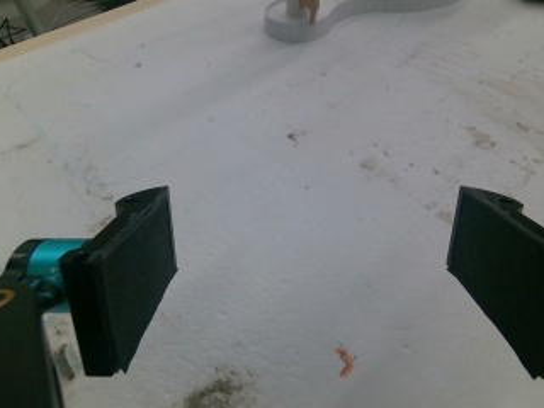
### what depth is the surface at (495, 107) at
24.5 centimeters.

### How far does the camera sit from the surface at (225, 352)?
15.2 centimeters.

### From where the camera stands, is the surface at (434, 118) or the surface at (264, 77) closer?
The surface at (434, 118).

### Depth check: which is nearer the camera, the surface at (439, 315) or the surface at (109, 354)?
The surface at (109, 354).

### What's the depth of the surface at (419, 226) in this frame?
18.6 centimeters.

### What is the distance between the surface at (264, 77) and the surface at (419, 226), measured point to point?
16.6 centimeters.

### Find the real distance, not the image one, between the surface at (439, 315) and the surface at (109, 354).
13.5 centimeters.

